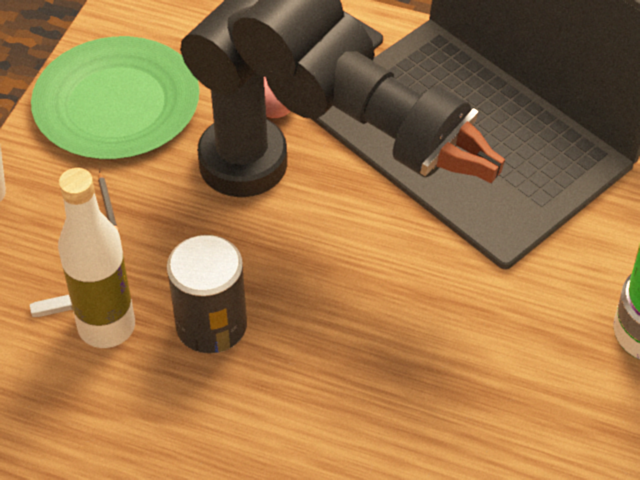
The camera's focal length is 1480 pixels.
need width of the bottle
(A) 0.3 feet
(B) 0.6 feet
(C) 0.2 feet

(C) 0.2 feet

How far is the bottle from me, looking through this camera?
(A) 4.6 feet
(B) 2.2 feet

(A) 4.6 feet

